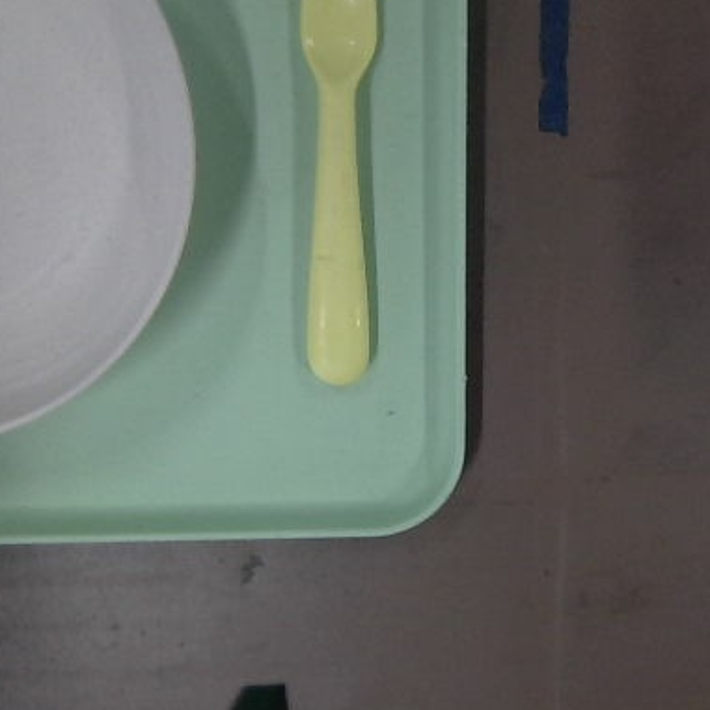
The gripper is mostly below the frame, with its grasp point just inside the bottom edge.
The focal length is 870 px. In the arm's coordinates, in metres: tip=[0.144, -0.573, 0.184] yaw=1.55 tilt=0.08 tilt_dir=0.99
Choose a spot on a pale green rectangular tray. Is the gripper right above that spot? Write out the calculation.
Pale green rectangular tray: pixel (211, 436)
Going straight down, the gripper lands at: (487, 476)
Error right in the picture ≈ -0.103 m
Error up in the picture ≈ 0.020 m
Picture right, in the arm's axes = (cos(yaw), sin(yaw)) = (cos(1.55), sin(1.55)) = (0.021, 1.000)
Picture up, in the arm's axes = (-sin(yaw), cos(yaw)) = (-1.000, 0.021)
Move = error right × picture right + error up × picture up = -0.103 × (0.021, 1.000) + 0.020 × (-1.000, 0.021) = (-0.022, -0.103) m
Goal = tip + move = (0.144, -0.573) + (-0.022, -0.103) = (0.122, -0.676) m
Length of the move = √((-0.022)² + (-0.103)²) = 0.105 m
Lined up (within 0.02 m)? 0.105 ≥ 0.02, so no
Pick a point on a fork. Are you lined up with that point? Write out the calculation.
Fork: pixel (340, 30)
Going straight down, the gripper lands at: (487, 476)
Error right in the picture ≈ -0.048 m
Error up in the picture ≈ 0.162 m
Picture right, in the arm's axes = (cos(yaw), sin(yaw)) = (cos(1.55), sin(1.55)) = (0.021, 1.000)
Picture up, in the arm's axes = (-sin(yaw), cos(yaw)) = (-1.000, 0.021)
Move = error right × picture right + error up × picture up = -0.048 × (0.021, 1.000) + 0.162 × (-1.000, 0.021) = (-0.163, -0.045) m
Goal = tip + move = (0.144, -0.573) + (-0.163, -0.045) = (-0.019, -0.618) m
Length of the move = √((-0.163)² + (-0.045)²) = 0.169 m
Lined up (within 0.02 m)? 0.169 ≥ 0.02, so no
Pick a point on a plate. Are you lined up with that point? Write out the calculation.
Plate: pixel (38, 120)
Going straight down, the gripper lands at: (487, 476)
Error right in the picture ≈ -0.153 m
Error up in the picture ≈ 0.134 m
Picture right, in the arm's axes = (cos(yaw), sin(yaw)) = (cos(1.55), sin(1.55)) = (0.021, 1.000)
Picture up, in the arm's axes = (-sin(yaw), cos(yaw)) = (-1.000, 0.021)
Move = error right × picture right + error up × picture up = -0.153 × (0.021, 1.000) + 0.134 × (-1.000, 0.021) = (-0.137, -0.150) m
Goal = tip + move = (0.144, -0.573) + (-0.137, -0.150) = (0.007, -0.723) m
Length of the move = √((-0.137)² + (-0.150)²) = 0.203 m
Lined up (within 0.02 m)? 0.203 ≥ 0.02, so no
